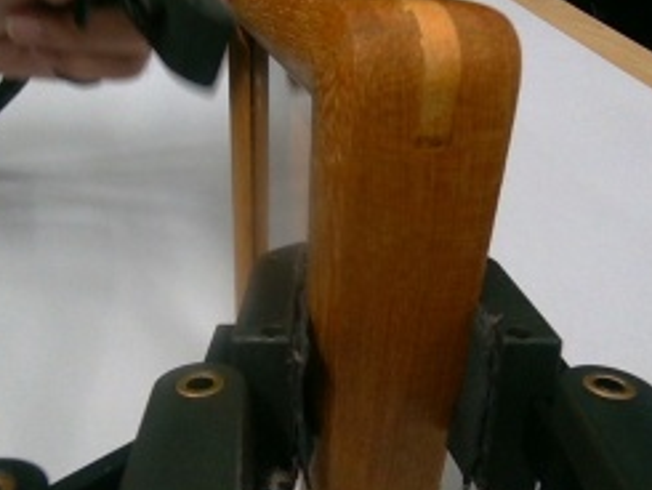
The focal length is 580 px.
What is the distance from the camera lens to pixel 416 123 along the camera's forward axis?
6.6 cm

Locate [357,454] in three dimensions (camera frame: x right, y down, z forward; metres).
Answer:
(0.005, 0.031, 0.084)

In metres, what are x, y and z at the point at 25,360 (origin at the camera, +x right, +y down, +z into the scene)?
(-0.137, 0.053, 0.258)

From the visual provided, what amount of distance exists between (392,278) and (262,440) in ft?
0.091

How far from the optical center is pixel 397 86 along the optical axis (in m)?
0.064

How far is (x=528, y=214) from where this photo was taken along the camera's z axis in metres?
0.345

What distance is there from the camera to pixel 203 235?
0.323 m

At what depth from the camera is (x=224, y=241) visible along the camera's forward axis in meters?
0.320

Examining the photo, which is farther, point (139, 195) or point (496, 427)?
point (139, 195)

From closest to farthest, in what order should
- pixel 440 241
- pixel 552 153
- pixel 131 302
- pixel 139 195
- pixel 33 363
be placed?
pixel 440 241
pixel 33 363
pixel 131 302
pixel 139 195
pixel 552 153

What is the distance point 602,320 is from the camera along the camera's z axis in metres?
0.287

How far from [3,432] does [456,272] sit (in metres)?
0.229

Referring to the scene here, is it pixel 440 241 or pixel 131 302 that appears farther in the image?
pixel 131 302

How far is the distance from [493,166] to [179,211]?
28.6cm

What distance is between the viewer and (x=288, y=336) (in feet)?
0.243

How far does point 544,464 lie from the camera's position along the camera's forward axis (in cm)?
7.3

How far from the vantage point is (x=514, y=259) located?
1.039 ft

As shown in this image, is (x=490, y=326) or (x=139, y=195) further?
(x=139, y=195)

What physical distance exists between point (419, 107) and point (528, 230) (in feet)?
0.947

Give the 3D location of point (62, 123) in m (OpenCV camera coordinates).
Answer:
(-0.183, -0.084, 0.400)

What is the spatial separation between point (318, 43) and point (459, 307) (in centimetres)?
3.8

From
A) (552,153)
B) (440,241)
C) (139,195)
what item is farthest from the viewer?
(552,153)

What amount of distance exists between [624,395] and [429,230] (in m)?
0.030
